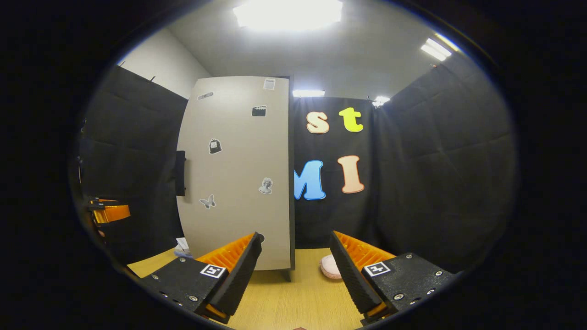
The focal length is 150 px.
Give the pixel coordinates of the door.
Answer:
[239, 174]

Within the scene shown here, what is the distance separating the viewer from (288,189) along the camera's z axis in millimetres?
401

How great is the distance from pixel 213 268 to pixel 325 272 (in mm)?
555

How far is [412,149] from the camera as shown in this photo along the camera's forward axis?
2.299 ft

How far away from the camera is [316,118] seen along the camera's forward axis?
1.14 metres

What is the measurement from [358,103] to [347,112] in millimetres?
191

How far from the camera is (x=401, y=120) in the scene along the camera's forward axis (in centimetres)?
78.9

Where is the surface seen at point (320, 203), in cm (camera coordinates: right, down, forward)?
(17.9, 27.0, 95.5)

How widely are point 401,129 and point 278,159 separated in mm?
933

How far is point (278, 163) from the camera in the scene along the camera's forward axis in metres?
0.40

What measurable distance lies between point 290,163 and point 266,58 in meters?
2.29

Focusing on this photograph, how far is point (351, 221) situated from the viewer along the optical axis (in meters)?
0.91

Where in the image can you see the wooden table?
(297, 303)

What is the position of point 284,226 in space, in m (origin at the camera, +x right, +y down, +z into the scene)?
(-0.029, 0.188, 0.389)

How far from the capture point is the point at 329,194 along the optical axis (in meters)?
0.97

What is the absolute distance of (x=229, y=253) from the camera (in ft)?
0.32

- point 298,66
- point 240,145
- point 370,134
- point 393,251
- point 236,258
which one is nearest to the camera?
point 236,258

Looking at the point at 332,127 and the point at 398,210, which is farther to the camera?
the point at 332,127

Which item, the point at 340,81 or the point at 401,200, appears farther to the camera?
the point at 340,81
